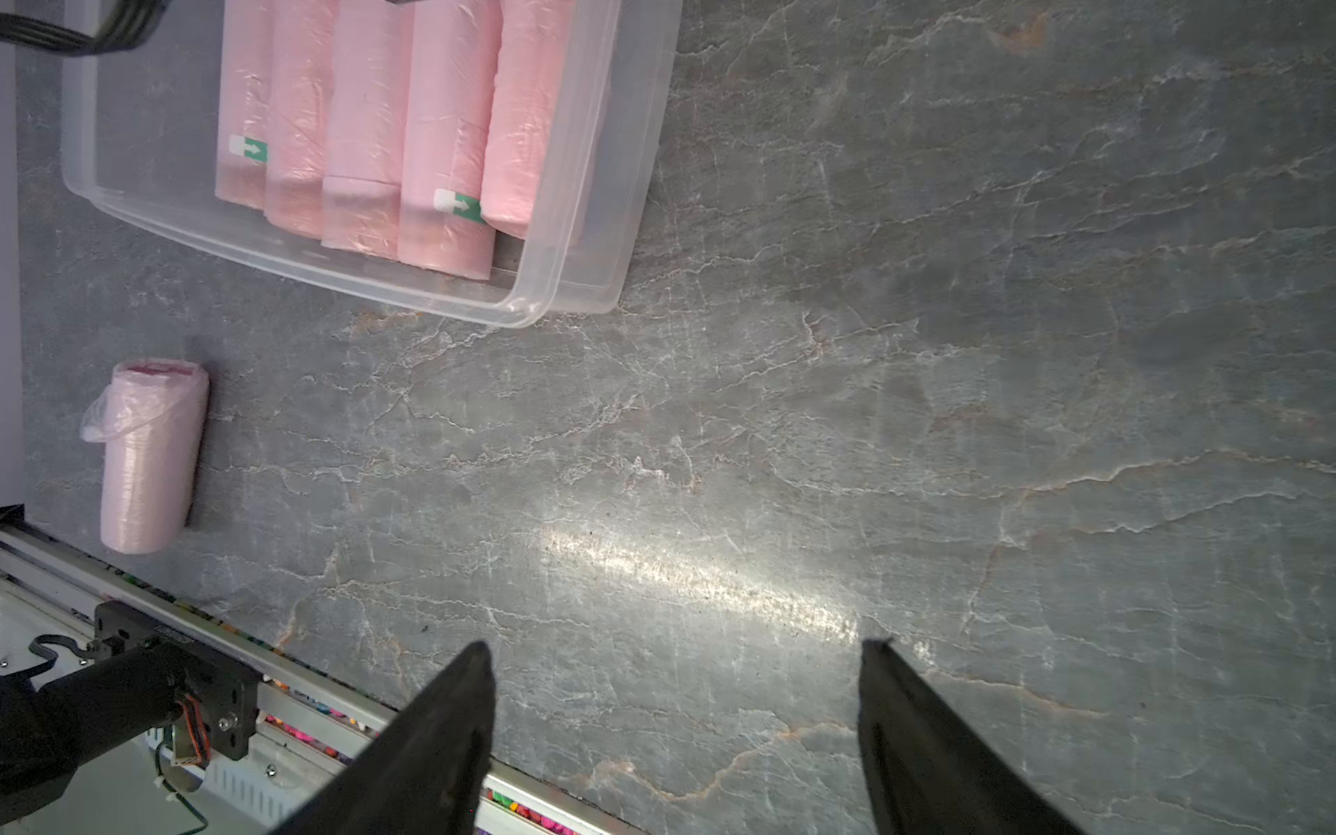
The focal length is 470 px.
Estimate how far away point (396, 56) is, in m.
0.223
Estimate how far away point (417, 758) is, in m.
0.072
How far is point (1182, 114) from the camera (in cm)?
17.8
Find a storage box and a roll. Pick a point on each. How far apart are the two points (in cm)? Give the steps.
Storage box: at (141, 99), depth ≈ 36.1 cm
Roll: at (447, 241), depth ≈ 23.1 cm
Gap in the image plane ≈ 33.3 cm
Depth gap = 36.1 − 23.1 = 13.0 cm
Total distance = √(gap in the image plane² + depth gap²) = √(33.3² + 13.0²) = 35.7 cm
